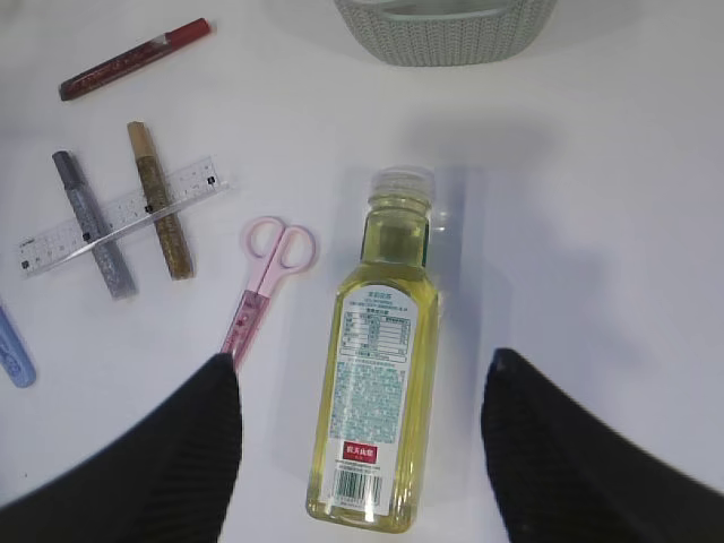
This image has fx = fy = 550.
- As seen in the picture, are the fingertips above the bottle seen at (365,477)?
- Yep.
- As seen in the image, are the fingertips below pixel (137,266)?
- Yep.
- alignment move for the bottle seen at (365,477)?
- Right: 0.5 centimetres, down: 15.4 centimetres.
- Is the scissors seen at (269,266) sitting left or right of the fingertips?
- Left.
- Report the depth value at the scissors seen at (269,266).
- 38.4 centimetres.
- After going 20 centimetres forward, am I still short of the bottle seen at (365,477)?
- Nope.
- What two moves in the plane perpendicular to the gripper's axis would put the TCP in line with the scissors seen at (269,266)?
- Left: 5.8 centimetres, down: 9.6 centimetres.
